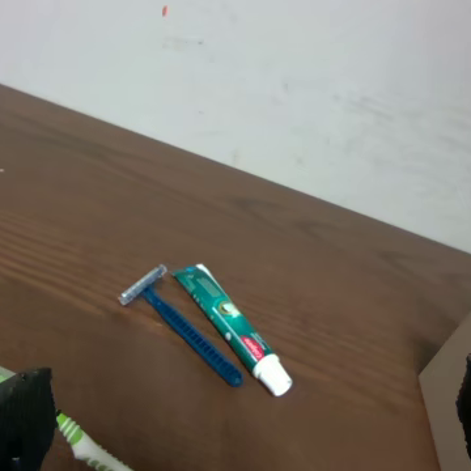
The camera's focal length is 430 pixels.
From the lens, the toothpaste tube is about 0.318m away.
